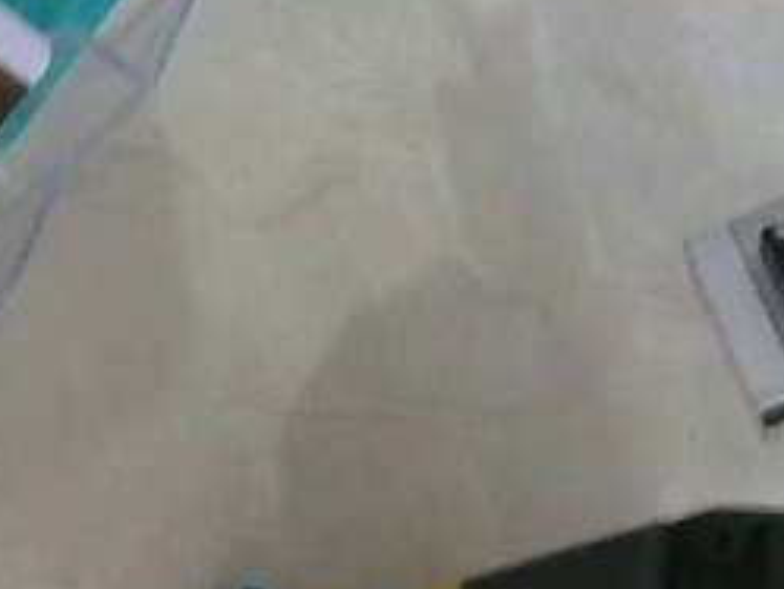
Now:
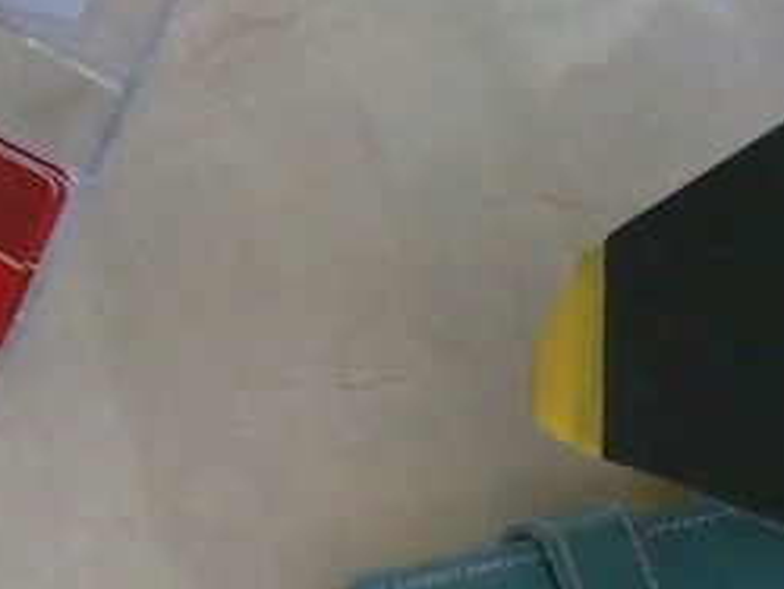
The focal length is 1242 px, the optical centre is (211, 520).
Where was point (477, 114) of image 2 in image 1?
[201, 319]
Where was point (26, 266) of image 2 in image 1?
out of view
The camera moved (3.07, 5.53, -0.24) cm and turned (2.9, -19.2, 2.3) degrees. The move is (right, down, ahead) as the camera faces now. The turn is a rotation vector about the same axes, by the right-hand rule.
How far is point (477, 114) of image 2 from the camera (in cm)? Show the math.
Match in image 1: (201, 319)
Lens distortion: small
Without the rotation = (201, 319) rotated by (-2.9, 19.2, -2.3) degrees = (623, 366)
Shift in y = 366 − 114 = 252 px
Pixels from centre = 366 − 520 = -154 px
Depth = (focal length × move down − pixels from centre × move ahead) / shift = (1242 × 5.53 − (-154) × (-0.24)) / 252 = (6868.26 − 36.96) / 252 = 6831.3 / 252 = 27.1 cm
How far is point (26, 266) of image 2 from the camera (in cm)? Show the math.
Match in image 1: out of view, so can't triangulate
Depth by eye ≈ 19.4 cm
